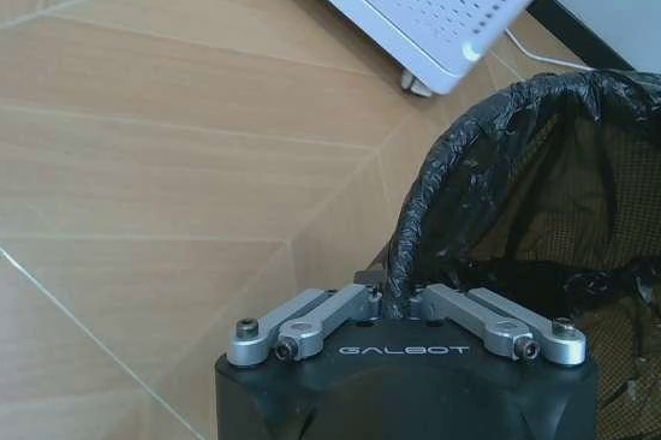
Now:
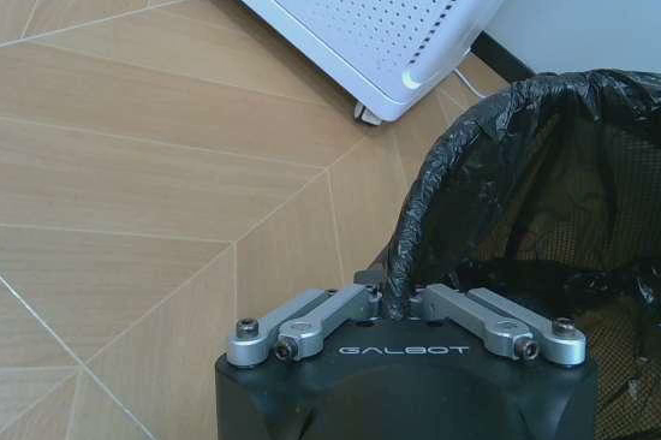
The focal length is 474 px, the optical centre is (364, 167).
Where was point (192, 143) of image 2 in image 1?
[234, 127]
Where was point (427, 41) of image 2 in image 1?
[495, 8]
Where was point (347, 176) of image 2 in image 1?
[399, 156]
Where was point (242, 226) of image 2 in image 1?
[294, 221]
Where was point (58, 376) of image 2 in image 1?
[120, 403]
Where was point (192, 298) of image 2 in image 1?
[250, 307]
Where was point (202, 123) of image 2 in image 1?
[242, 103]
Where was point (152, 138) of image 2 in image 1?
[190, 124]
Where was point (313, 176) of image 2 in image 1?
[363, 158]
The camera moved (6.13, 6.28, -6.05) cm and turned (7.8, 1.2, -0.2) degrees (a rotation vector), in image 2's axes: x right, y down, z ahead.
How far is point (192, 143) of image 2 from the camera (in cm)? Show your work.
Match in image 1: (234, 127)
Lens distortion: small
Without the rotation = (234, 127) rotated by (-7.8, -1.2, 0.2) degrees = (224, 191)
Disparity in y = 191 − 143 = 48 px
Pixels from centre = 191 − 167 = 24 px
Depth = (focal length × move down − pixels from centre × move ahead) / disparity = (474 × 6.28 − 24 × (-6.05)) / 48 = (2976.72 − (-145.2)) / 48 = 3121.92 / 48 = 65.0 cm
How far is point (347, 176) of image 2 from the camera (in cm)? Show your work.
Match in image 1: (399, 156)
Lens distortion: small
Without the rotation = (399, 156) rotated by (-7.8, -1.2, 0.2) degrees = (389, 221)
Disparity in y = 221 − 176 = 45 px
Pixels from centre = 221 − 167 = 54 px
Depth = (focal length × move down − pixels from centre × move ahead) / disparity = (474 × 6.28 − 54 × (-6.05)) / 45 = (2976.72 − (-326.7)) / 45 = 3303.42 / 45 = 73.4 cm
